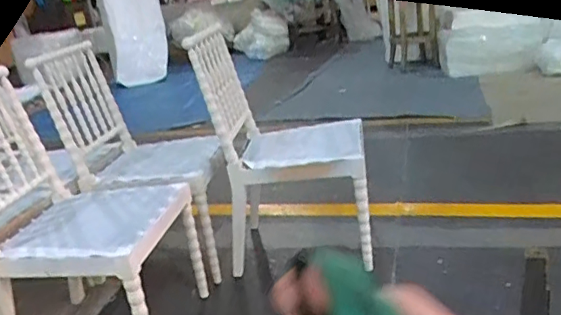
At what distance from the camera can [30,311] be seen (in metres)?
1.84

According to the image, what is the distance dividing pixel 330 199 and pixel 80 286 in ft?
3.63

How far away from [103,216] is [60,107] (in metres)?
0.49

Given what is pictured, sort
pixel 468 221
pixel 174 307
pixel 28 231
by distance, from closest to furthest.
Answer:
pixel 28 231, pixel 174 307, pixel 468 221

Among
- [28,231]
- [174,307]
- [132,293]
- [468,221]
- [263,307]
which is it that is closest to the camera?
[132,293]

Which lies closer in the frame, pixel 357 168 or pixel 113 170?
pixel 357 168

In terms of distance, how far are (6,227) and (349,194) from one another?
1.31 metres

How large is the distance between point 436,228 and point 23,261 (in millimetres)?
1462

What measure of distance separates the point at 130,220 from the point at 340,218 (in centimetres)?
108.5

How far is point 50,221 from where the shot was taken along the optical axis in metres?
1.61

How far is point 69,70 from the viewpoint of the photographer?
6.335 ft

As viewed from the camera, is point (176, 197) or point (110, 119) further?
point (110, 119)

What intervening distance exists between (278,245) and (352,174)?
22.80 inches

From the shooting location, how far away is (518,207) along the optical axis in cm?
198.5

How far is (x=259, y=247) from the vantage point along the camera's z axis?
2143 mm

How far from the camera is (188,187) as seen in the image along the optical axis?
1.74 meters

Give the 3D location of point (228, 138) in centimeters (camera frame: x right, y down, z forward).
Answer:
(-17.0, -6.3, 176.4)

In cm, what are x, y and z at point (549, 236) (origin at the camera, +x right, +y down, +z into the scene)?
(92.7, 27.2, 184.6)

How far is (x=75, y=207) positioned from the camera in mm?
1669

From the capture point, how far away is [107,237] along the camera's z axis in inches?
57.08

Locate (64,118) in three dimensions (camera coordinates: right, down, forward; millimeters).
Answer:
(-738, -133, 1829)

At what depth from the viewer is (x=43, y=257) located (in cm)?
140.0

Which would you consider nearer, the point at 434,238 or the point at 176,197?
the point at 176,197
